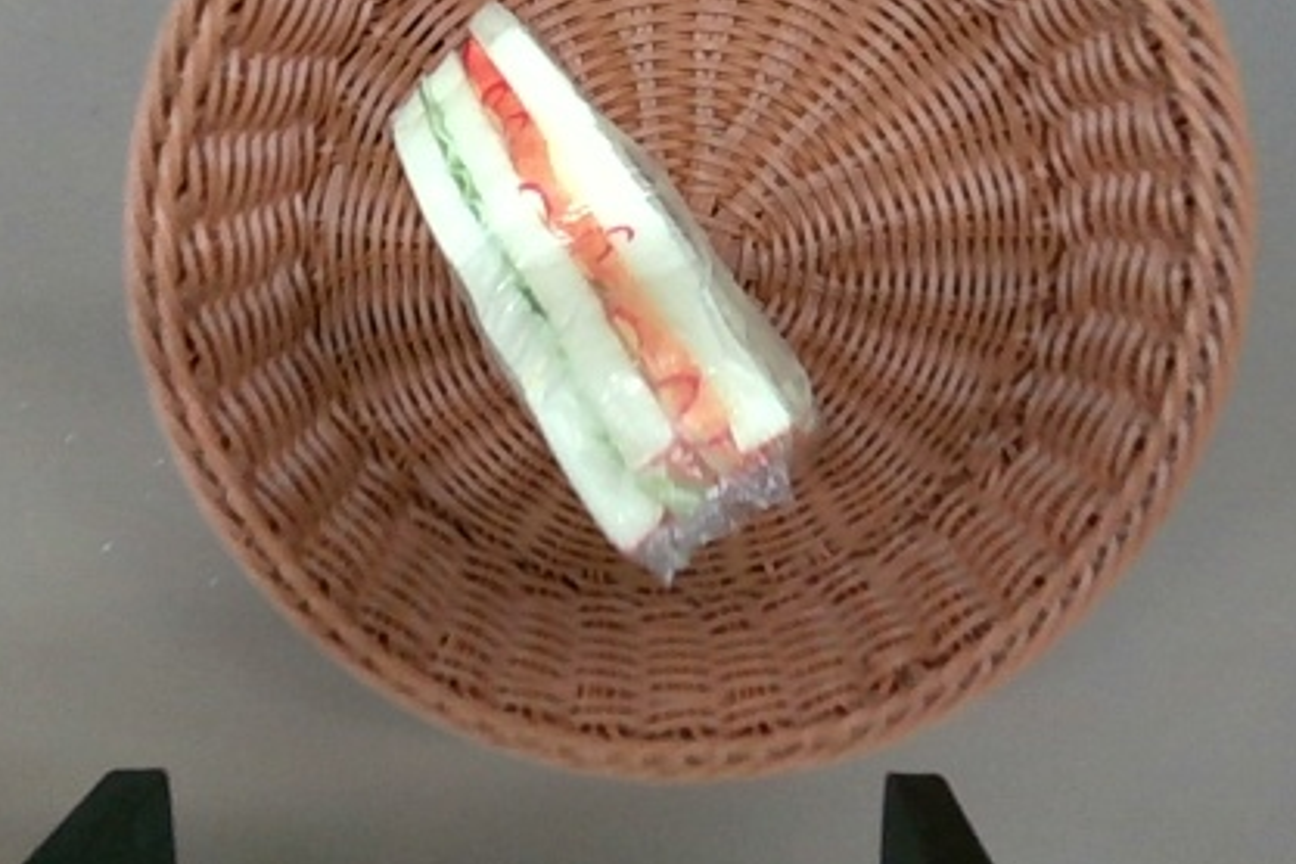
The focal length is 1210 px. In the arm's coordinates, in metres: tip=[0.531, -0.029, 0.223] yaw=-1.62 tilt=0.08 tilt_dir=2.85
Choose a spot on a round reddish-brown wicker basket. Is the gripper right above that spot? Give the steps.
Round reddish-brown wicker basket: at (905, 29)
Where the gripper would land: (597, 398)
Error right in the picture ≈ 0.089 m
Error up in the picture ≈ 0.109 m
Picture right, in the arm's axes = (cos(yaw), sin(yaw)) = (cos(-1.62), sin(-1.62)) = (-0.049, -0.999)
Picture up, in the arm's axes = (-sin(yaw), cos(yaw)) = (0.999, -0.049)
Move = error right × picture right + error up × picture up = 0.089 × (-0.049, -0.999) + 0.109 × (0.999, -0.049) = (0.105, -0.094) m
Goal = tip + move = (0.531, -0.029) + (0.105, -0.094) = (0.636, -0.123) m
Length of the move = √(0.105² + (-0.094)²) = 0.141 m
Lined up (within 0.02 m)? 0.141 ≥ 0.02, so no
